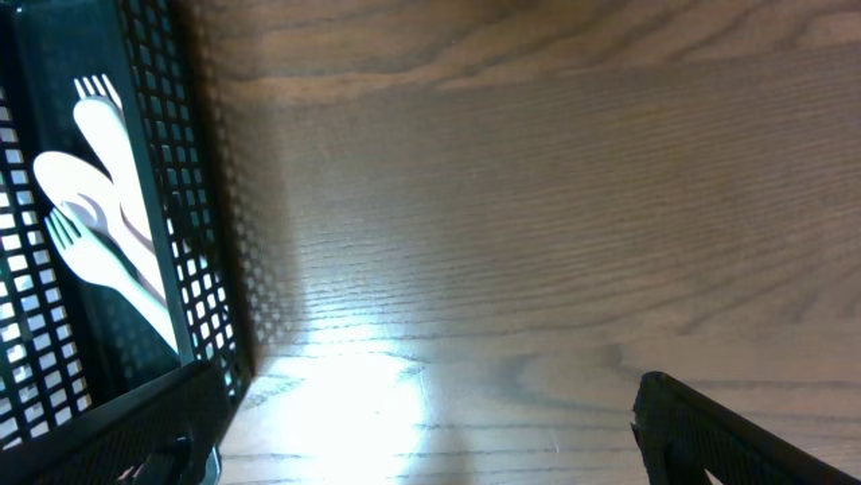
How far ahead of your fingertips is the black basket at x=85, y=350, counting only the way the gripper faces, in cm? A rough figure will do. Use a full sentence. Only counting the approach direction, the black basket at x=85, y=350 is forward of the fingertip plane by 16 cm.
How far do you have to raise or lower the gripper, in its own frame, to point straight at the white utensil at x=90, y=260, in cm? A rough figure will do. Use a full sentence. The TCP, moving up or down in the gripper frame to center on the white utensil at x=90, y=260, needs to go 5 cm down.
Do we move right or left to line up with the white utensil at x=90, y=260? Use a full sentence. The white utensil at x=90, y=260 lies to the gripper's left.
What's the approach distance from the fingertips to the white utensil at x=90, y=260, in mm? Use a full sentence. Projected onto the approach axis, the distance from the fingertips to the white utensil at x=90, y=260 comes to 157 mm.
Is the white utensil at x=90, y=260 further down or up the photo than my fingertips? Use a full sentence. In the photo, the white utensil at x=90, y=260 appears further up.
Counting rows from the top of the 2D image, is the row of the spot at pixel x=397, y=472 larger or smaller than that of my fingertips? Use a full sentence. The row number is larger for the spot at pixel x=397, y=472.
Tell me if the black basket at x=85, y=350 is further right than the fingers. No.
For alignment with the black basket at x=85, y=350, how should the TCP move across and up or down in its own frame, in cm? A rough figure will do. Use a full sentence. In the tool frame, pointing the fingers straight at the black basket at x=85, y=350 calls for a shift of 23 cm left and 11 cm down.
